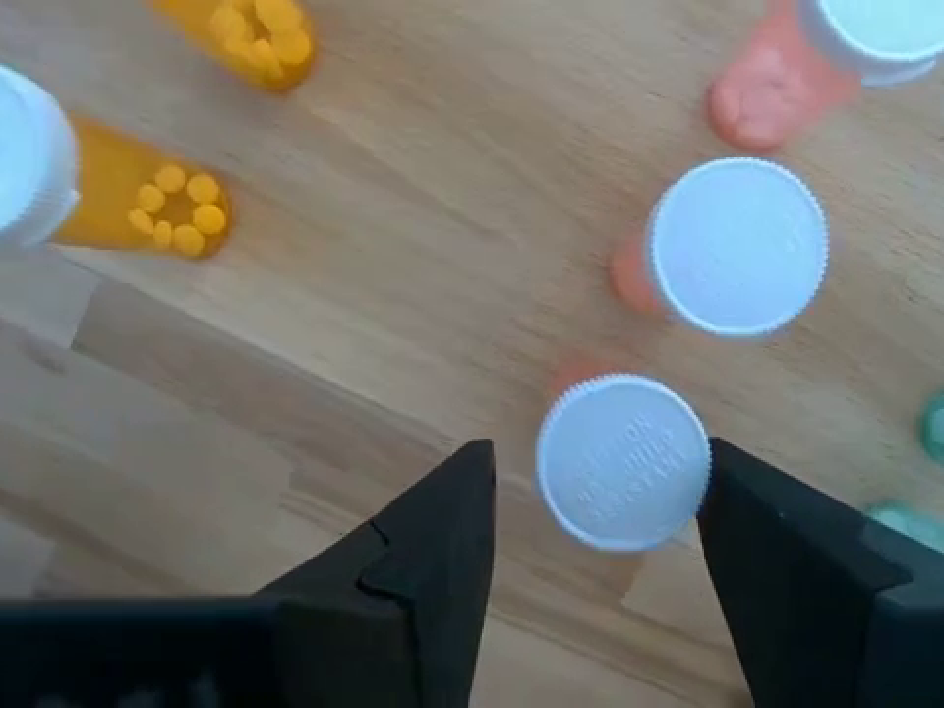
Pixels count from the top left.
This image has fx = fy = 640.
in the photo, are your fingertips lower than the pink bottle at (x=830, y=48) yes
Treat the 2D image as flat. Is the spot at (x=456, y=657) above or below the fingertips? below
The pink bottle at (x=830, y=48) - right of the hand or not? yes
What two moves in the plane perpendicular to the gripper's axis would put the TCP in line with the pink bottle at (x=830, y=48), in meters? right by 0.031, up by 0.065
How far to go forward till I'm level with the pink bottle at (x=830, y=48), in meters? 0.007
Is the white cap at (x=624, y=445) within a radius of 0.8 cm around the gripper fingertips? no
